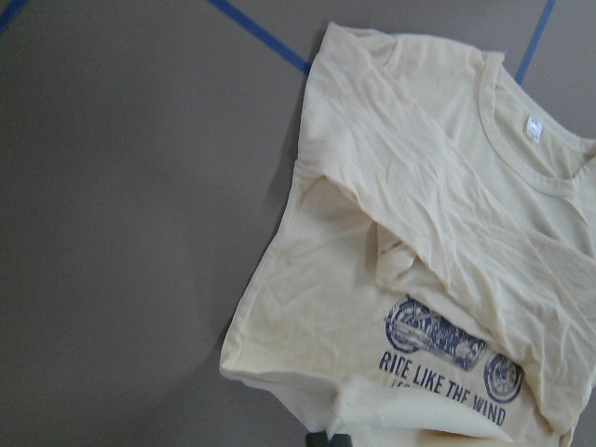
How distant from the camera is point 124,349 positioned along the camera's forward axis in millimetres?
315

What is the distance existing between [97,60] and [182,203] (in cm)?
12.0

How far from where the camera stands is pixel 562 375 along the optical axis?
1.504 feet

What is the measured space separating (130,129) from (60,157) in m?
0.052

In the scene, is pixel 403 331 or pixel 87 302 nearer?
pixel 87 302

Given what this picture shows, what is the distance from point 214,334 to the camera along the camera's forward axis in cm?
33.8

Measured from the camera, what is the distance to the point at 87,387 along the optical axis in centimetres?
30.5

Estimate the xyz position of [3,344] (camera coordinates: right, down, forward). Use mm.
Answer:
(-198, 79, 289)

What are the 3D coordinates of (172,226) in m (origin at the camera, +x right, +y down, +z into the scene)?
(-0.096, 0.001, 0.330)

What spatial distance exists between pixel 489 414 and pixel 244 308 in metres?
0.269

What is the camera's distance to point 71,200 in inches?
12.10

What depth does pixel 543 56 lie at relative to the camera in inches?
18.72

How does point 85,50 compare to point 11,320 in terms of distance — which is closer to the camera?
point 11,320

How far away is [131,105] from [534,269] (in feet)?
1.353

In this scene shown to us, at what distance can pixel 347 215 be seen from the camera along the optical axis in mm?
381

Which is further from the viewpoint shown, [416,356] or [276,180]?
[416,356]

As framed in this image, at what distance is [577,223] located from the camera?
18.81 inches

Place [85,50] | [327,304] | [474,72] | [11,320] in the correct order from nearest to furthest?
[11,320] < [85,50] < [327,304] < [474,72]

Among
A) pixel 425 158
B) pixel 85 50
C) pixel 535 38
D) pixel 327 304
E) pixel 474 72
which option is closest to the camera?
pixel 85 50

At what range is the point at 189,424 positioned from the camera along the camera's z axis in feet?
1.074

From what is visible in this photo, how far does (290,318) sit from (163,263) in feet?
0.366

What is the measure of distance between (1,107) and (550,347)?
21.21 inches

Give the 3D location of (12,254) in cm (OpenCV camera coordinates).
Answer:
(-19.4, 1.9, 29.3)
